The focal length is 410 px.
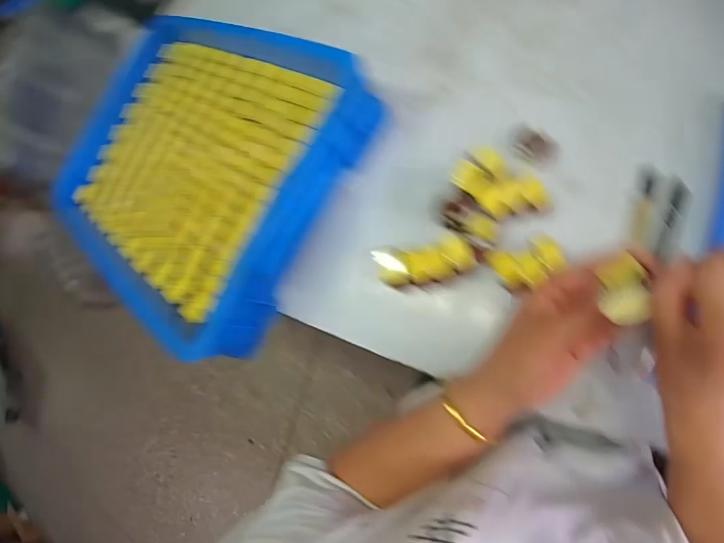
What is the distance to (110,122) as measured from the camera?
533 millimetres

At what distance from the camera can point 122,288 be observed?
434 mm

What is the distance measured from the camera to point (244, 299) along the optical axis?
1.271 ft

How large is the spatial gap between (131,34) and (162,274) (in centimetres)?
42.4

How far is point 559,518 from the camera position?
0.685 ft

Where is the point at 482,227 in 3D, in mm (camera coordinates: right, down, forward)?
(103, -38, 342)

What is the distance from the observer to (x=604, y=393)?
1.030ft

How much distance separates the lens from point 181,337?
0.391 m

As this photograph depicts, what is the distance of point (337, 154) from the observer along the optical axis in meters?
0.397

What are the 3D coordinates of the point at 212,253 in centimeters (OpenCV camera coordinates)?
(-16.2, -1.9, 42.7)

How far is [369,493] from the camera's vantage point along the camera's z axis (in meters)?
0.310

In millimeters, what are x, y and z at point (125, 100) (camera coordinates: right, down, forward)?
(-375, -262, 527)

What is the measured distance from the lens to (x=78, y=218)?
51.9 centimetres
